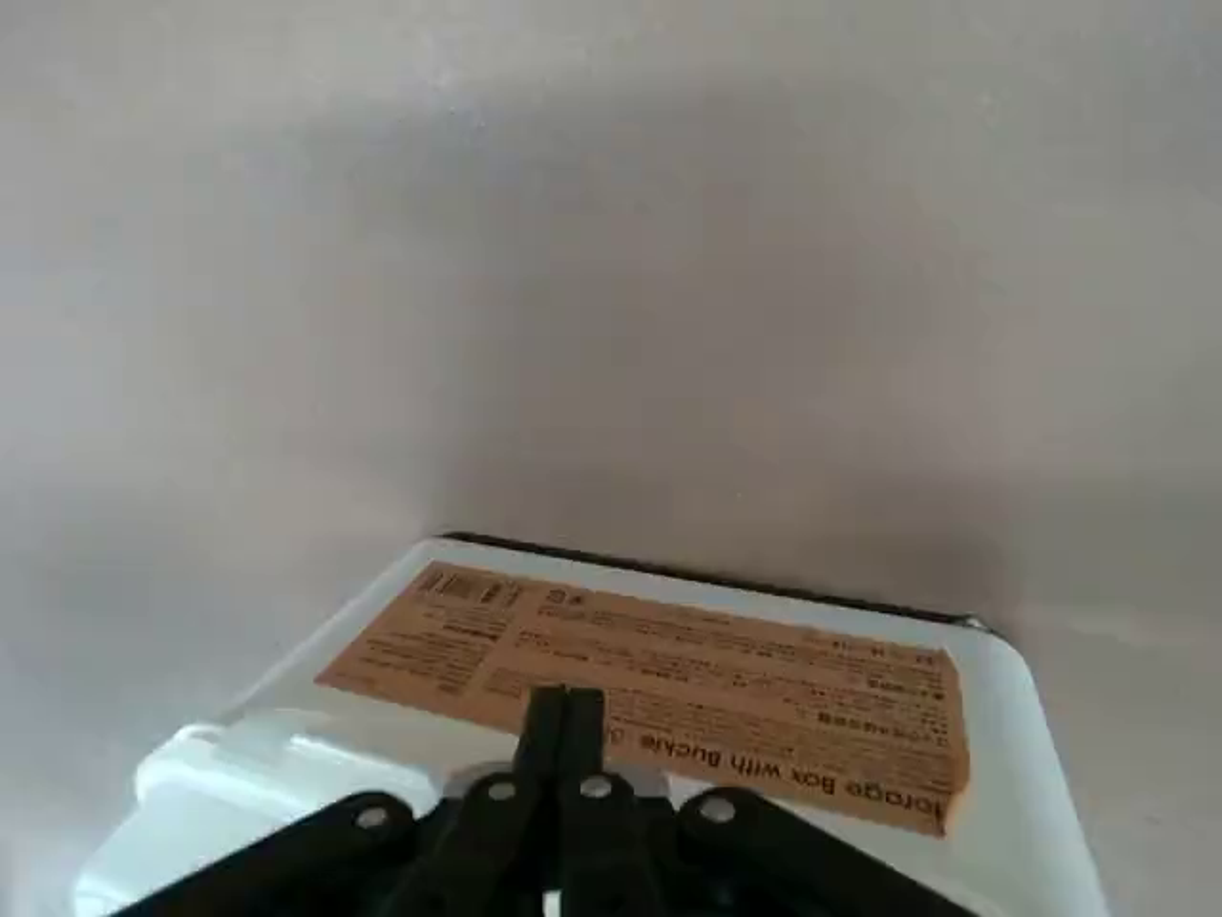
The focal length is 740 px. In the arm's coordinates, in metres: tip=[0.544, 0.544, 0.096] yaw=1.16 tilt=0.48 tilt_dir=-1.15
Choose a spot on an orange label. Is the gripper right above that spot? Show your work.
Orange label: at (667, 665)
Where the gripper would land: (680, 518)
Error right in the picture ≈ 0.010 m
Error up in the picture ≈ -0.014 m
Picture right, in the arm's axes = (cos(yaw), sin(yaw)) = (cos(1.16), sin(1.16)) = (0.399, 0.917)
Picture up, in the arm's axes = (-sin(yaw), cos(yaw)) = (-0.917, 0.399)
Move = error right × picture right + error up × picture up = 0.010 × (0.399, 0.917) + (-0.014) × (-0.917, 0.399) = (0.017, 0.004) m
New position = tip + move = (0.544, 0.544) + (0.017, 0.004) = (0.561, 0.548) m
Length of the move = √(0.017² + 0.004²) = 0.017 m
Lined up (within 0.02 m)? 0.017 < 0.02, so yes
